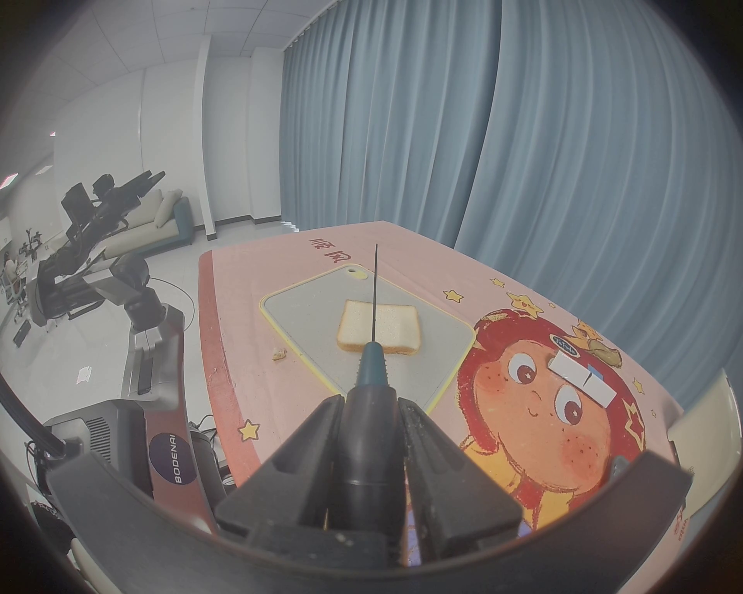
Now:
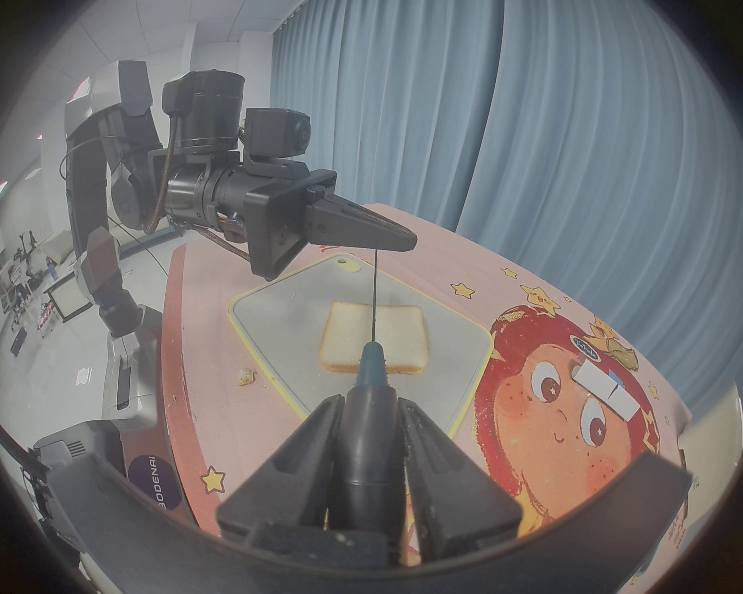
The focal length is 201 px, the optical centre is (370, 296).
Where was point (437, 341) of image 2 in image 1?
[428, 332]
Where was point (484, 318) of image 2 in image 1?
[470, 318]
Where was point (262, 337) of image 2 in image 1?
[290, 325]
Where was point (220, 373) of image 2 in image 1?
[256, 351]
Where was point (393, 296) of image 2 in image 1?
[394, 297]
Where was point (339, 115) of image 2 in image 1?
[346, 134]
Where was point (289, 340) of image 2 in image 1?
[312, 328]
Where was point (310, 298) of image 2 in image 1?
[328, 298]
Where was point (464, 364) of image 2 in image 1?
[450, 350]
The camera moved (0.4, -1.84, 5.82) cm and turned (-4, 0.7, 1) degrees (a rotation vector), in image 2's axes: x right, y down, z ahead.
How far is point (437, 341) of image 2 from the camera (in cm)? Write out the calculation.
Match in image 1: (428, 332)
Lens distortion: small
With the camera's turn undone = (428, 332) rotated by (4, -0.7, -1) degrees = (425, 317)
Parallax in y = 317 - 341 = -24 px
Pixels from centre = 317 - 296 = 21 px
Depth = (focal length · move down - pixels from centre · move ahead) / parallax = (201 · (-1.84) - 21 · 5.82) / (-24) = (-369.84 - 122.22) / (-24) = -492.06 / (-24) = 20.5 cm
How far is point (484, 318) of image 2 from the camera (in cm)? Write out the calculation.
Match in image 1: (470, 318)
Lens distortion: too large to triangulate
Estimated depth ≈ 23.9 cm
